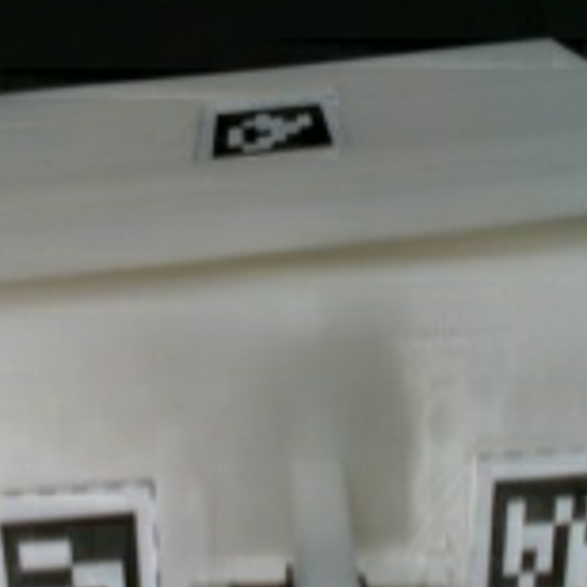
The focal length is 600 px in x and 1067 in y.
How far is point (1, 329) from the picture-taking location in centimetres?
7.2

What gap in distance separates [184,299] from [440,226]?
0.118ft

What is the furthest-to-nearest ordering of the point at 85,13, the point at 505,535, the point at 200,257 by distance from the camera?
the point at 85,13
the point at 505,535
the point at 200,257

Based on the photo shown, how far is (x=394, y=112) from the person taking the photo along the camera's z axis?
0.305 ft

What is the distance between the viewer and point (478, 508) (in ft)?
0.30

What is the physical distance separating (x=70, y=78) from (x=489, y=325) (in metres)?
0.09

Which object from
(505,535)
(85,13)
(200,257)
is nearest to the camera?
(200,257)

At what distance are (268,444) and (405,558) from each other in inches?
0.82

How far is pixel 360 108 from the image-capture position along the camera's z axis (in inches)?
3.77

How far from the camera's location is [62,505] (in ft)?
0.25

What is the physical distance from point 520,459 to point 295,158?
0.140 feet

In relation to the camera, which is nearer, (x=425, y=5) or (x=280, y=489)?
(x=280, y=489)

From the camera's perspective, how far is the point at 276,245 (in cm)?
7.1

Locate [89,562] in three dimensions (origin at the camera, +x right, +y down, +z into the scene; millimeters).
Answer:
(-27, 20, 79)

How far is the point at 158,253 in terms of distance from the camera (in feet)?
0.23

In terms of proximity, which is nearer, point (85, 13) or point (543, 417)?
point (543, 417)

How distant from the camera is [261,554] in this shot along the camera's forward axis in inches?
3.13

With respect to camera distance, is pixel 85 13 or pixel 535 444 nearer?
pixel 535 444

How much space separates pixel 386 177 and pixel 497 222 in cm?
1.6

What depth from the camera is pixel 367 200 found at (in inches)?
3.31

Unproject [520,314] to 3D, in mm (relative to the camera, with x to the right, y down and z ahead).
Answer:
(32, 2, 86)

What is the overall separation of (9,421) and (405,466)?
51mm

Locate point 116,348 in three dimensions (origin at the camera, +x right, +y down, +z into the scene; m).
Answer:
(-0.022, 0.004, 0.073)
